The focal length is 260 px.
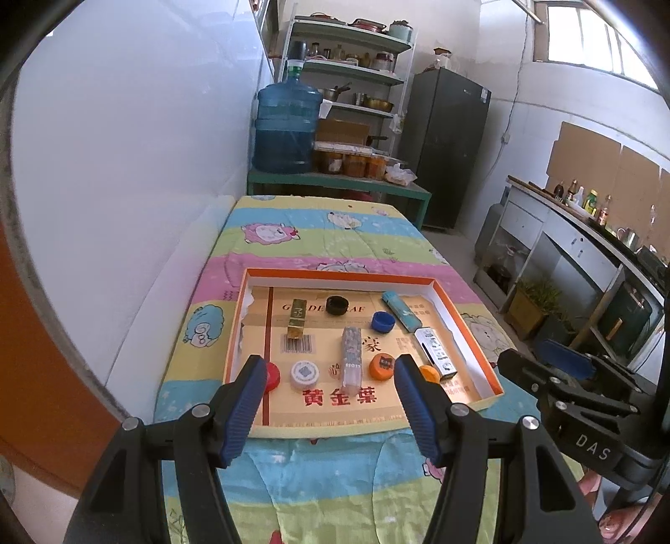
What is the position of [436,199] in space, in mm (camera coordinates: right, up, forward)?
(919, 812, 2021)

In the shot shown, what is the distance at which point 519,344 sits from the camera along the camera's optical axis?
1.10m

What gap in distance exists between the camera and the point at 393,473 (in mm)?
188

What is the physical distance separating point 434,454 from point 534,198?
1.50 meters

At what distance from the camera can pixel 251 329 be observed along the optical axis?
29.1cm

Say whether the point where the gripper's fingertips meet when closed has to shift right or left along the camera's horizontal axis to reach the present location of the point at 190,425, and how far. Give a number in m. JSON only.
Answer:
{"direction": "left", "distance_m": 0.045}

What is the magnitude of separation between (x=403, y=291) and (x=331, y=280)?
12.0 centimetres

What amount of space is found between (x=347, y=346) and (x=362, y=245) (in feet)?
0.99

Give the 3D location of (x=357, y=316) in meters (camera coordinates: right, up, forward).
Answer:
(0.036, -0.033, 0.348)

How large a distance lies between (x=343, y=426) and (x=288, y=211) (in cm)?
55.8

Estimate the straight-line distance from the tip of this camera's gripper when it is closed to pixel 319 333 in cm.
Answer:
17.7

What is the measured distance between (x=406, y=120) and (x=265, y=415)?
2.37m

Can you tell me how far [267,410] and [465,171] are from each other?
7.793 feet

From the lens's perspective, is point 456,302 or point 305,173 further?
point 305,173

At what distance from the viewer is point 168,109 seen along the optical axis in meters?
0.18

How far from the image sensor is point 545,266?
3.665 ft

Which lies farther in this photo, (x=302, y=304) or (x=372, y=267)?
(x=372, y=267)

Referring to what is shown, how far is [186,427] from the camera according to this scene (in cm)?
6.4

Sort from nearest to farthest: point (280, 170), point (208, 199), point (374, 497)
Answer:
point (374, 497) → point (208, 199) → point (280, 170)

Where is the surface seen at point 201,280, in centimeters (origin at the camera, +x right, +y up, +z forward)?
(-20.4, 1.9, 36.7)

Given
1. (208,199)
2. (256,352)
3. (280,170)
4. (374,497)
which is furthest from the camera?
(280,170)

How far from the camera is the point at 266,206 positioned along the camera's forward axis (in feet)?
2.12

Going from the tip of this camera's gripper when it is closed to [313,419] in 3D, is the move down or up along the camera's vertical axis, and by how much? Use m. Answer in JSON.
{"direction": "down", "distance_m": 0.087}

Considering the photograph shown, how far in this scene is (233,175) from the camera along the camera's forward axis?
2.062 feet

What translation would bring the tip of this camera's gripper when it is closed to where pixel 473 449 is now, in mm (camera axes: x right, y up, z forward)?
(41, -10, -76)

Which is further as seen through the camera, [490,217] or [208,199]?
[490,217]

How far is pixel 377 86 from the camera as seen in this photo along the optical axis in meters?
1.73
